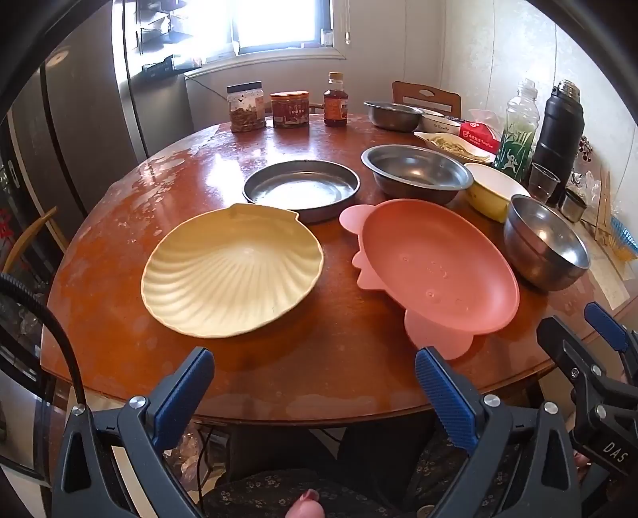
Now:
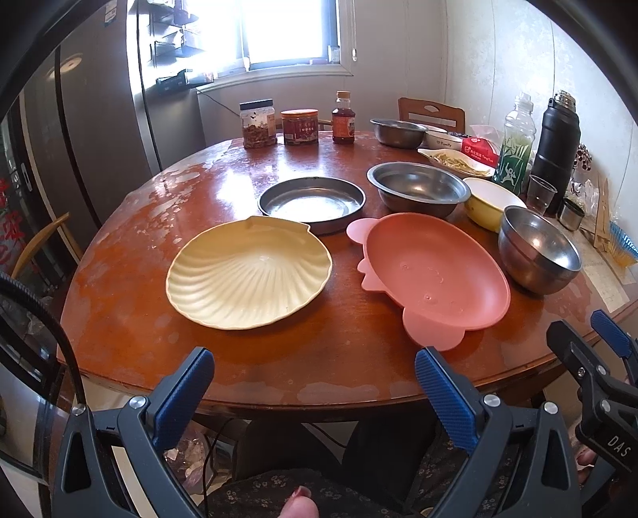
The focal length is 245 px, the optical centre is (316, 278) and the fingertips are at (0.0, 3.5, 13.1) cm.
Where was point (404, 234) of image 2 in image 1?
[403, 222]
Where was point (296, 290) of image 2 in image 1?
[284, 288]
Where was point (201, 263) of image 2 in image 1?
[179, 258]
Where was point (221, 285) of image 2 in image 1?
[202, 282]
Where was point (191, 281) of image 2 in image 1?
[168, 278]
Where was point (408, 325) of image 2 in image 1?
[410, 329]
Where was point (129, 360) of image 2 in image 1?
[110, 368]
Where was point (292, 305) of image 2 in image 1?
[279, 306]
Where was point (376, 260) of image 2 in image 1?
[372, 252]
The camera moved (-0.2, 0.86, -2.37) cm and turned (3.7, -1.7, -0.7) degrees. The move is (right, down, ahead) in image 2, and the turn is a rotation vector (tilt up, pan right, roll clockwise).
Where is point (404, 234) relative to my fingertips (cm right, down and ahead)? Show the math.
In image 1: (403, 222)
Lens distortion: small
With the camera's turn undone = (403, 222) rotated by (-3.7, 1.7, 0.7) degrees = (411, 239)
Disparity in x = 411 − 404 = 7 px, too small to triangulate
Depth ≈ 24.7 cm
Right of the camera ≈ 9.4 cm
Down from the camera ≈ -4.8 cm
Offset = (right, down, depth) − fingertips = (9.4, -4.8, 24.7) − (0.0, 3.5, 13.1) = (9.4, -8.3, 11.6) cm
Would closing now pinch that exact spot? no
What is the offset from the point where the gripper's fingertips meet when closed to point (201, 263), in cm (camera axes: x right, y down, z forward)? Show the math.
In image 1: (179, 258)
Lens distortion: too large to triangulate
Depth ≈ 22.8 cm
Right of the camera ≈ -11.7 cm
Down from the camera ≈ -1.6 cm
Offset = (right, down, depth) − fingertips = (-11.7, -1.6, 22.8) − (0.0, 3.5, 13.1) = (-11.7, -5.1, 9.7) cm
Would closing now pinch that exact spot? no
